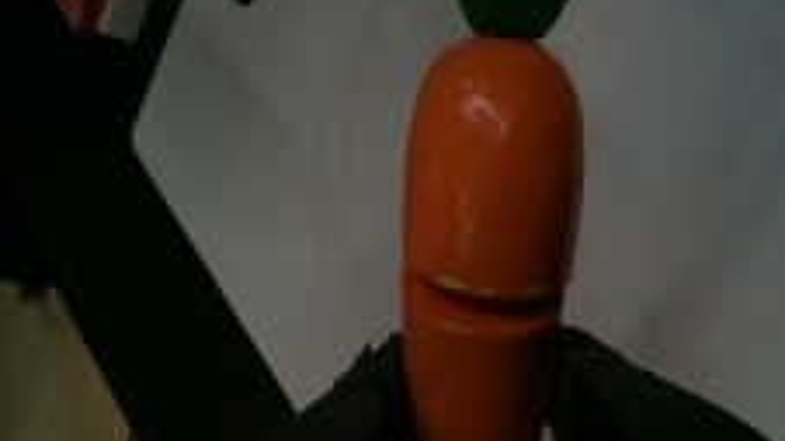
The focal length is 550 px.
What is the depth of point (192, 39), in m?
0.30
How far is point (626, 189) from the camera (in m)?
0.20
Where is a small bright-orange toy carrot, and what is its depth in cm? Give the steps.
Location: (494, 151)
Edge pixels: (407, 166), (580, 180)
Span in pixels = sqrt((580 - 407)**2 + (180 - 166)**2) = 174 px
Actual span ~ 3.0 cm
Depth = focal length * actual span / span in pixels = 550 * 3.0 / 174 = 9.5 cm
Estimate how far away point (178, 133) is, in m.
0.31
